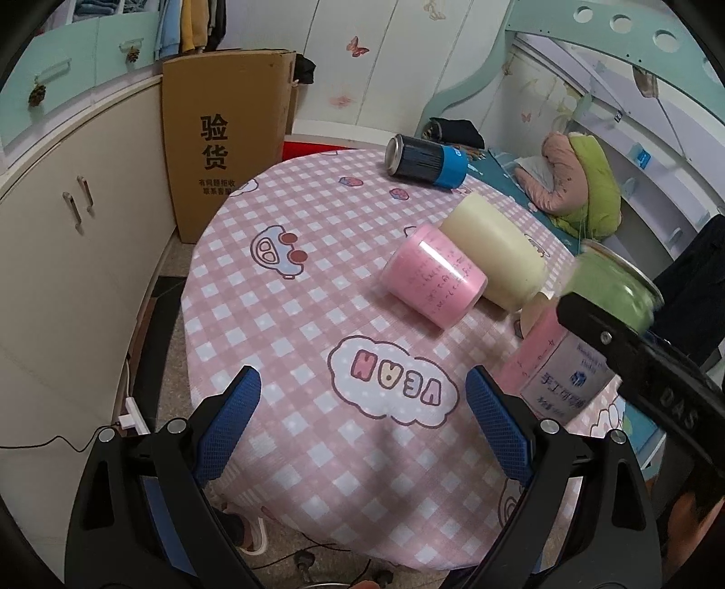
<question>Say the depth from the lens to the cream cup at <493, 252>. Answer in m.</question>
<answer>Approx. 0.217 metres</answer>
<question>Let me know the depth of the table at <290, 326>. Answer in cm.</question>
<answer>Approx. 19.2 centimetres</answer>
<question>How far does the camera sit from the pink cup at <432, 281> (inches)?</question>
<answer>Approx. 7.5 inches</answer>
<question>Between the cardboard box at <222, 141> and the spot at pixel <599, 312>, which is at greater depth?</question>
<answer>The cardboard box at <222, 141></answer>
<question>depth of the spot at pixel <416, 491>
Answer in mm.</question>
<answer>Approx. 137 millimetres</answer>
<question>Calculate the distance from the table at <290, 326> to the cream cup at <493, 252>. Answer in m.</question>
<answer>Approx. 0.174 metres</answer>
